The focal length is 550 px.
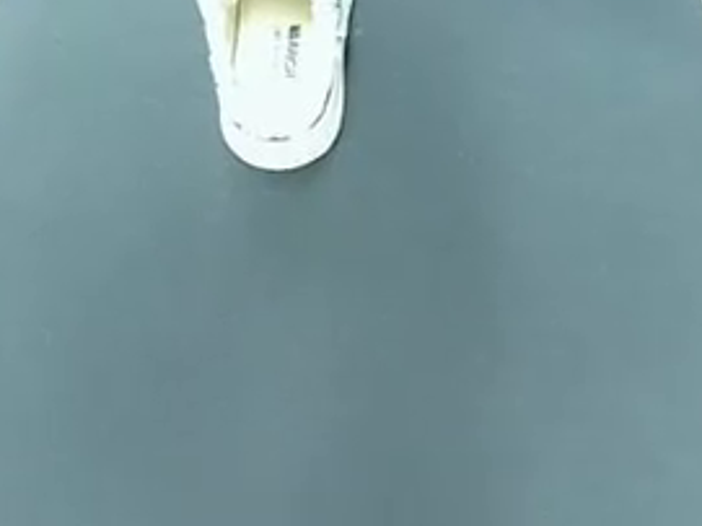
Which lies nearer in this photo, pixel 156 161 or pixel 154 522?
pixel 154 522

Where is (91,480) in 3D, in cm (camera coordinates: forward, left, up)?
(29.2, 16.2, -13.1)

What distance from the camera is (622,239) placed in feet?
1.133

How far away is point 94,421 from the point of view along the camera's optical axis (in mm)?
302

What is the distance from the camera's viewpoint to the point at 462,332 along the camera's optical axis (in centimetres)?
32.3

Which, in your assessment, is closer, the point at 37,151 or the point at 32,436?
the point at 32,436

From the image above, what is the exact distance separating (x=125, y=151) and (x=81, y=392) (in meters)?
0.167

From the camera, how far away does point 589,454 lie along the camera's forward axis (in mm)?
304

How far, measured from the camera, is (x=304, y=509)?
292mm

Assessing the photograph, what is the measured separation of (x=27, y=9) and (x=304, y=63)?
11.29 inches

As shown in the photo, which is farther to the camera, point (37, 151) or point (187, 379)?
point (37, 151)

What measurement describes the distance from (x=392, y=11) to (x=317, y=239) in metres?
0.198

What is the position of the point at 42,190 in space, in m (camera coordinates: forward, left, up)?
(0.346, 0.218, 0.061)

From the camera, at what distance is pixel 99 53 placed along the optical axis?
380 mm

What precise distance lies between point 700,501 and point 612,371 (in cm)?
12.0

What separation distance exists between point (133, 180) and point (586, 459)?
0.348m

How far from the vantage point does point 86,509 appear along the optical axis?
286 millimetres

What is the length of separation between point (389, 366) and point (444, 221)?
0.323 feet

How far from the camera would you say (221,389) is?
31.0 centimetres

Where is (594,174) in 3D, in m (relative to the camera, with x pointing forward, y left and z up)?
(0.358, -0.172, 0.068)

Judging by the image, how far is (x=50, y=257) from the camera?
1.088ft
